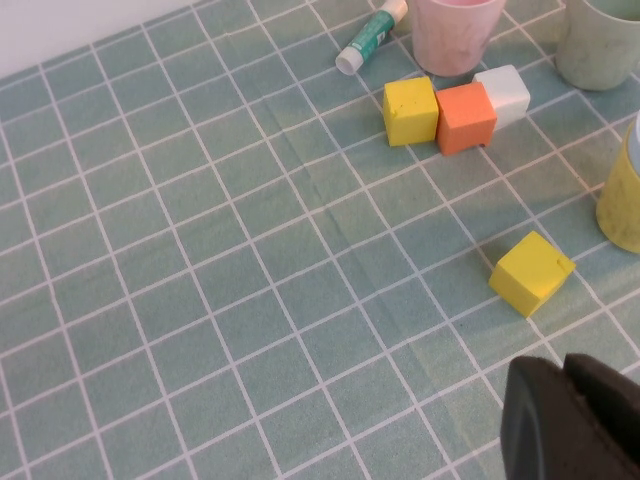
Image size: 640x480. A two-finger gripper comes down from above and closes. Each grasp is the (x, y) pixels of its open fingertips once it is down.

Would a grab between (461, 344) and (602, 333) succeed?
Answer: No

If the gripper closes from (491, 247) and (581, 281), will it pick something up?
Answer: Yes

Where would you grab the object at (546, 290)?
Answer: [[458, 289], [597, 294]]

